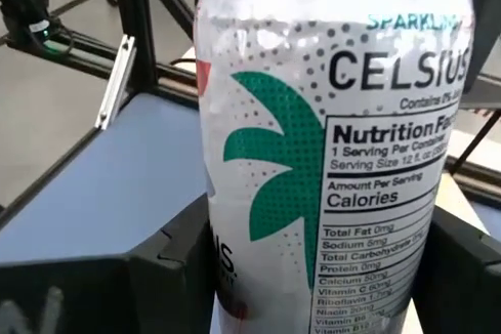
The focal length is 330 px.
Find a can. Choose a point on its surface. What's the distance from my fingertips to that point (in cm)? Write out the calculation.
Where the fingertips would meet: pixel (315, 208), depth ≈ 10.9 cm
Can: pixel (333, 52), depth ≈ 5.3 cm
Ahead = object depth − fingertip depth = 5.3 − 10.9 = -5.6 cm
Right of the fingertips ≈ -0.2 cm
Down from the fingertips ≈ -3.4 cm
Distance = √(ahead² + right² + down²) = √((-5.6)² + (-0.2)² + (-3.4)²) = 6.6 cm
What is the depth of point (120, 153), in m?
0.484
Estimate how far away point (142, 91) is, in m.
0.578
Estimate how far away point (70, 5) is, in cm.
229.8
